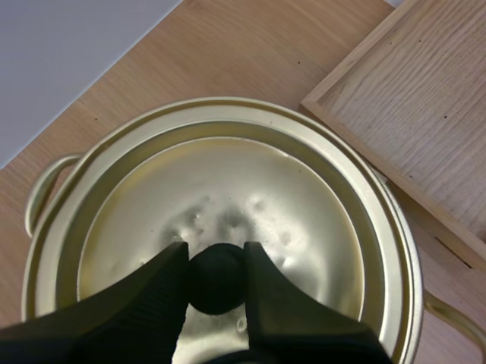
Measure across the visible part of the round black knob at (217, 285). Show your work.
Real size ≈ 2.8 cm
Edges: (217, 244), (217, 315)
Apparent size = 315 - 244 = 71 px
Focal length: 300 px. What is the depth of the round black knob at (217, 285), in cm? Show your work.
Depth = focal length * real size / apparent size = 300 * 2.8 / 71 = 11.8 cm
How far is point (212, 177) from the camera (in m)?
0.148
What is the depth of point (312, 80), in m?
0.232
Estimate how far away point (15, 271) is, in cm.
22.2
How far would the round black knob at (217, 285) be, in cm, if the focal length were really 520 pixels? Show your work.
Depth = focal length * real size / apparent size = 520 * 2.8 / 71 = 20.5 cm
